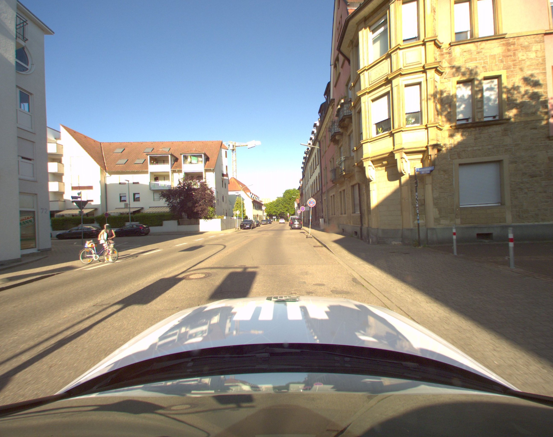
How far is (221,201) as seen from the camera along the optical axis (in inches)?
1465

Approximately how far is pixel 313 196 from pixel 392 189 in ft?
80.5

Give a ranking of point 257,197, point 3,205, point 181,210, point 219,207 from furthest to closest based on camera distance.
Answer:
point 257,197 → point 219,207 → point 181,210 → point 3,205

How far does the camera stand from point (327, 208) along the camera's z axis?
69.5 feet

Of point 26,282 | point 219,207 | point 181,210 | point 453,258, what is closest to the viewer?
point 453,258

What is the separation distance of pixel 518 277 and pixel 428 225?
4423 mm

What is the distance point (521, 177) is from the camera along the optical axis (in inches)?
326

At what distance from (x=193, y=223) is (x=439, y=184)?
27.8 m

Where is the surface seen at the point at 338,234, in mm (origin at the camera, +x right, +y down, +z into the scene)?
(4451, 1281, 15936)

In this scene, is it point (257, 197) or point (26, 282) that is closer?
point (26, 282)

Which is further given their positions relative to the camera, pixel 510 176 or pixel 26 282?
pixel 510 176

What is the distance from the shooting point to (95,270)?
8779mm

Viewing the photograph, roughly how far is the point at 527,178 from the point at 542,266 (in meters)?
5.30

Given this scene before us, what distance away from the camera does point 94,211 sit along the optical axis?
3040cm

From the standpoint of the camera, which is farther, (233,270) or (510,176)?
(510,176)

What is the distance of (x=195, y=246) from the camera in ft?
45.3

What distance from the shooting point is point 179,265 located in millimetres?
8353

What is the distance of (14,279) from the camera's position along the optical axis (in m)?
7.50

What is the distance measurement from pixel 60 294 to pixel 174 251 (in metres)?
6.42

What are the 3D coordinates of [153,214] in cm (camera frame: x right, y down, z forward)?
(-1759, -39, 2874)

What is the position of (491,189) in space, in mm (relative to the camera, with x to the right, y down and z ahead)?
(8811, -1134, 8647)

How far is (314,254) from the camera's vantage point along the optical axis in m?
9.19

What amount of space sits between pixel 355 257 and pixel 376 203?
11.3 ft
